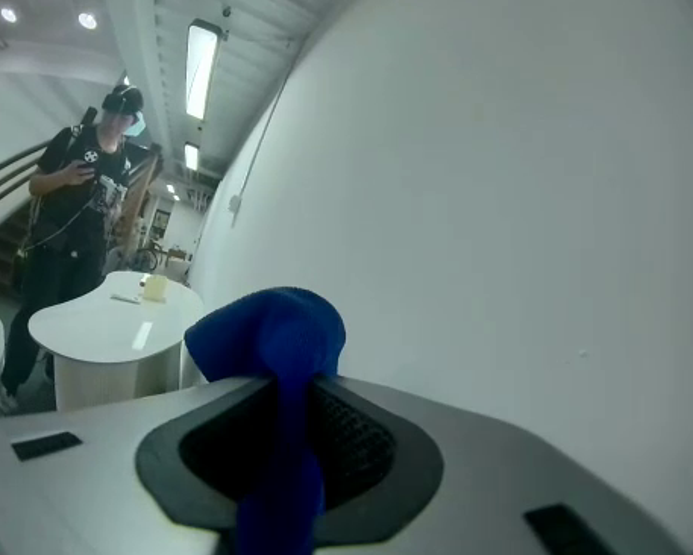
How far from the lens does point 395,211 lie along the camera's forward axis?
0.236m

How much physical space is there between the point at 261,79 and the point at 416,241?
2.297m

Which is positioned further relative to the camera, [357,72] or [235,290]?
[235,290]

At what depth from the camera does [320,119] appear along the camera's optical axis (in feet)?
1.527

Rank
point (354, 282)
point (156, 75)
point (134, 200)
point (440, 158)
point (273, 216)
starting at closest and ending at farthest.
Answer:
1. point (440, 158)
2. point (354, 282)
3. point (273, 216)
4. point (156, 75)
5. point (134, 200)

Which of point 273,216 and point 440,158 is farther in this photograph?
point 273,216

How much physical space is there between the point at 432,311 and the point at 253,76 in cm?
236.7

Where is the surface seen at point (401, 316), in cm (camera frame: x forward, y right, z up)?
(20.2, 4.8, -3.4)

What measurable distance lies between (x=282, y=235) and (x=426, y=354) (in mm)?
374

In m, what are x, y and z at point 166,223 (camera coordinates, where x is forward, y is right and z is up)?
(3.977, -3.968, 1.189)

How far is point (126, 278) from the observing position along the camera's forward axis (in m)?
0.921

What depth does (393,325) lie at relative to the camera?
20.5 centimetres

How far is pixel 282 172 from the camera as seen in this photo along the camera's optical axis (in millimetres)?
590

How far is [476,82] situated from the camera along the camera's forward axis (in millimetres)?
177

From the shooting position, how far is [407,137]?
243 millimetres

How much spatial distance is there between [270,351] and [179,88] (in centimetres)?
305.8

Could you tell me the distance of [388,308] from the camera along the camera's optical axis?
0.702 feet

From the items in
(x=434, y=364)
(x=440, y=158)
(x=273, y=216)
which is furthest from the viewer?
(x=273, y=216)

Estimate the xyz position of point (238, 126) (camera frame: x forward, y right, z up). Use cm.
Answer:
(225.5, -125.7, 187.7)

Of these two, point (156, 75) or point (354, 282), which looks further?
point (156, 75)

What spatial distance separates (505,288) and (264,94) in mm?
2500

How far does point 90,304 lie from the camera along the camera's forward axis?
0.527 m

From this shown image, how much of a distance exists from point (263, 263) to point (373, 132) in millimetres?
370
